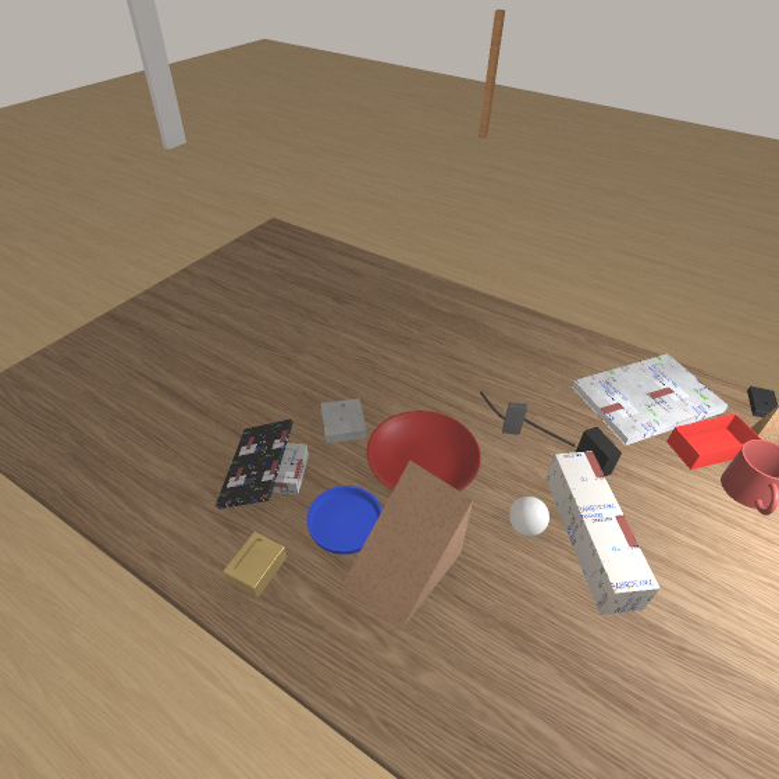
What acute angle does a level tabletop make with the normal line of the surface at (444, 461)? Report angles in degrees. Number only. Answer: 88
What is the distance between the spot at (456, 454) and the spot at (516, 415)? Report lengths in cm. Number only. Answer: 12.8
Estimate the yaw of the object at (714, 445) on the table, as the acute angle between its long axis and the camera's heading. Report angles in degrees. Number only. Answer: 73
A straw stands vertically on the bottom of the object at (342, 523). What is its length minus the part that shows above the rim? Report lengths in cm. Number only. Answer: 1.5
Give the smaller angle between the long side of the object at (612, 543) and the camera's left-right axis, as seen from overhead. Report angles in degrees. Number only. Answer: 83
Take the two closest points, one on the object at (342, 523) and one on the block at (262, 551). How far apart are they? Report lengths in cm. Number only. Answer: 4.4
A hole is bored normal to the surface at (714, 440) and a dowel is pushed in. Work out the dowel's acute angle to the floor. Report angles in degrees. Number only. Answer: 89
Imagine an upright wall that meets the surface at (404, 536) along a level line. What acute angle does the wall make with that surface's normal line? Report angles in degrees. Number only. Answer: 43
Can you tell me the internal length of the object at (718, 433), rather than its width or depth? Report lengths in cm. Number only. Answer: 12.8
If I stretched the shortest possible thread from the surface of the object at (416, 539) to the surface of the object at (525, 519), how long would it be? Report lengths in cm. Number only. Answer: 8.7
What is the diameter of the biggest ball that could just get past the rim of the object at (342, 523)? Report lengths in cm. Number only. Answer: 10.9
